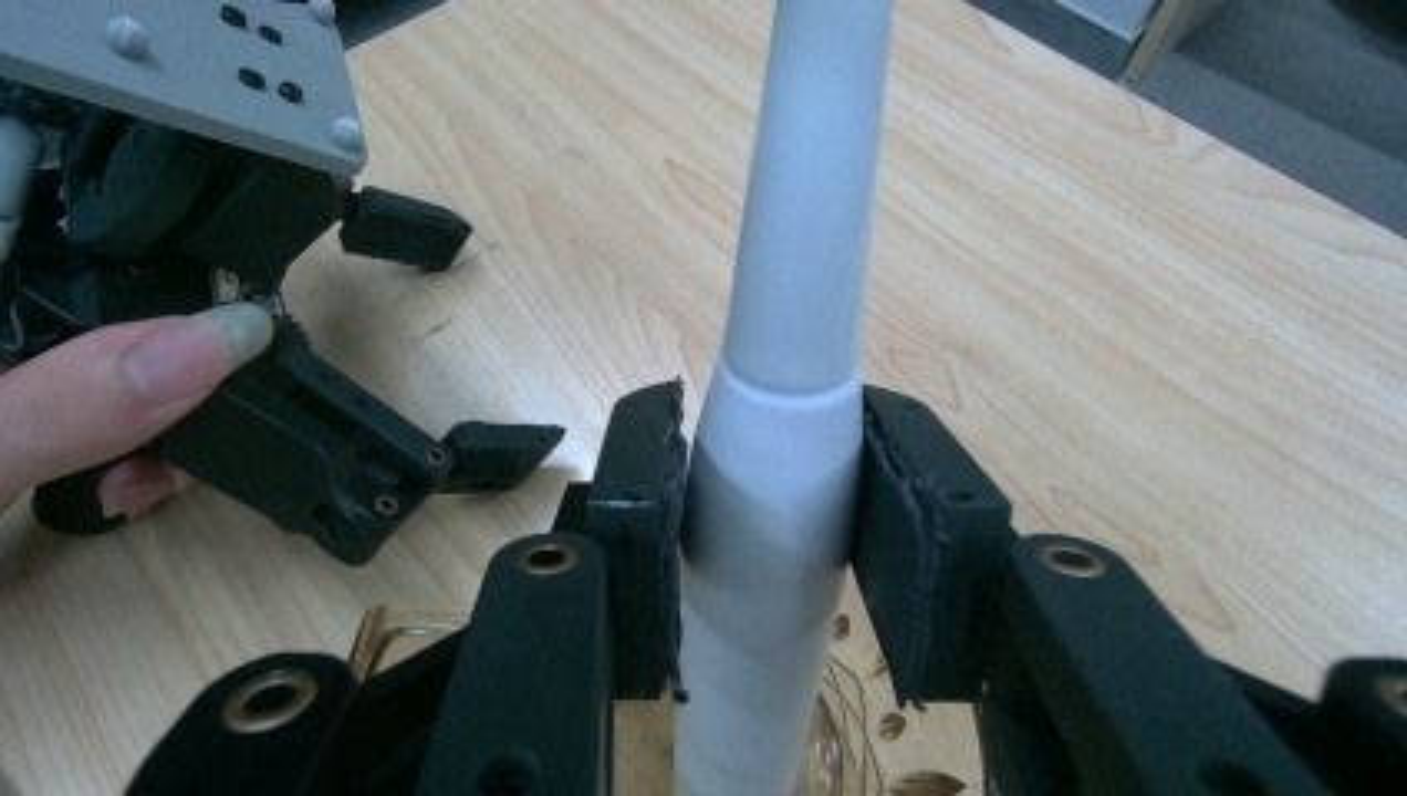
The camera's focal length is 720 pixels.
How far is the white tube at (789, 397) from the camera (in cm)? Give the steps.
Real size ≈ 1.8 cm
Edge pixels: (710, 389), (862, 405)
Size in the image = √((862 − 710)² + (405 − 389)²) = 153 px
Distance = focal length × real size ÷ size in the image = 720 × 1.8 ÷ 153 = 8.5 cm
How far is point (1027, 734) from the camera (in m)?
0.067
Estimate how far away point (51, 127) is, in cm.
15.0
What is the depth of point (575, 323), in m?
0.265
